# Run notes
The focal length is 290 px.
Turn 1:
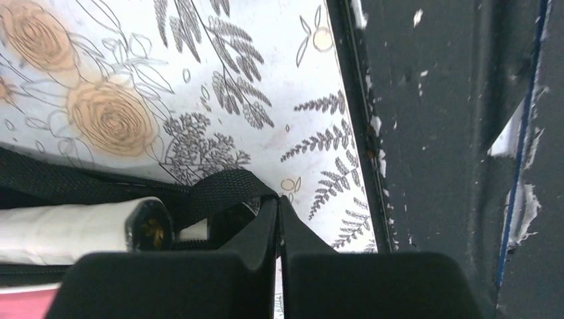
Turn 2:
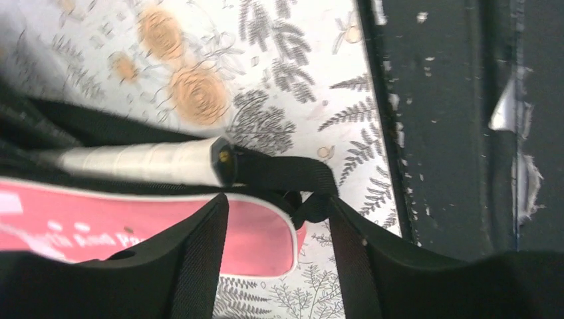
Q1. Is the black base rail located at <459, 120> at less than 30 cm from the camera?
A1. Yes

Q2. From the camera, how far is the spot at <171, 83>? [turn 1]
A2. Roughly 12.3 cm

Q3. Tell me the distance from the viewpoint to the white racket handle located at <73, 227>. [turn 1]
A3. Roughly 11.6 cm

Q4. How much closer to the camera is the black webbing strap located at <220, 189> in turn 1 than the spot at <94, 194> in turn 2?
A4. 3.4 cm

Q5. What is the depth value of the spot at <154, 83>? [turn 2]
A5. Roughly 19.3 cm

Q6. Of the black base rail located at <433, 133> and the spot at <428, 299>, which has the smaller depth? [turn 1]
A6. The spot at <428, 299>

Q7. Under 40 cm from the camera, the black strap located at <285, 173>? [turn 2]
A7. Yes

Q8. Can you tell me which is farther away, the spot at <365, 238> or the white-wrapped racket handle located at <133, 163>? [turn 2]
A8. The white-wrapped racket handle located at <133, 163>

